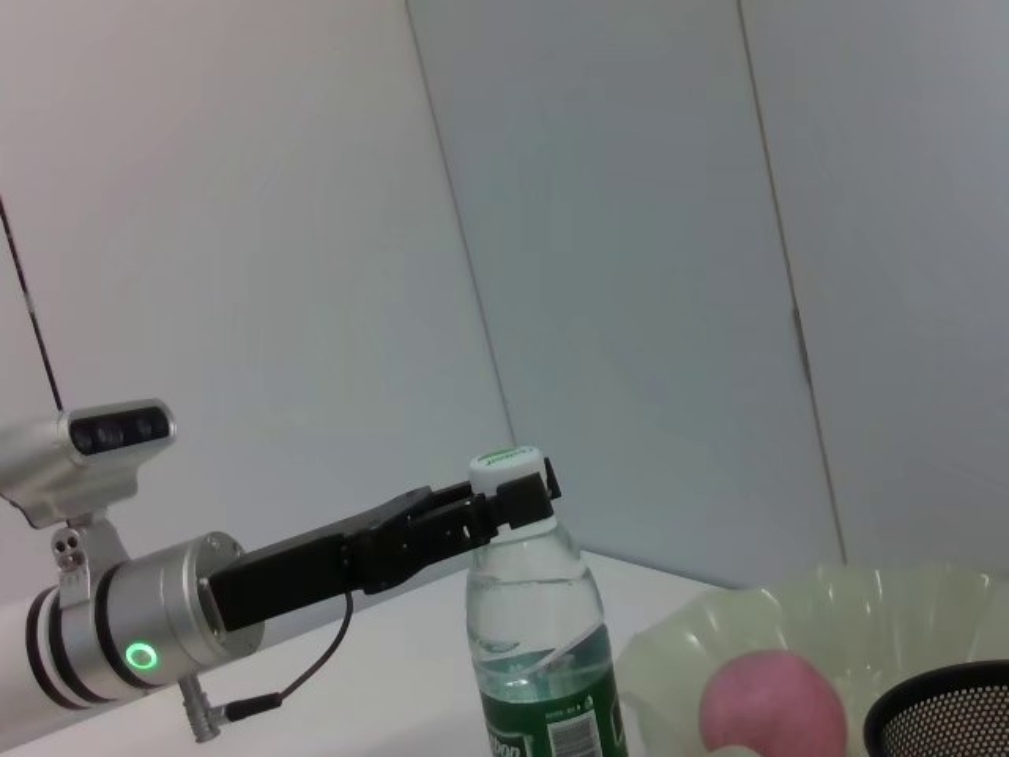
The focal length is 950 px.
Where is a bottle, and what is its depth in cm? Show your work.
Pixel: (533, 606)
Opposite edges: (474, 659), (605, 633)
Size in pixels = √((605 - 474)² + (659 - 633)²) = 134 px
Real size ≈ 5.7 cm
Depth = focal length · real size / size in pixels = 950 · 5.7 / 134 = 40.4 cm
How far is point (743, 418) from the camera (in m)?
0.649
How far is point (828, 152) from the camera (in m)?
0.534
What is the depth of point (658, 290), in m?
0.692
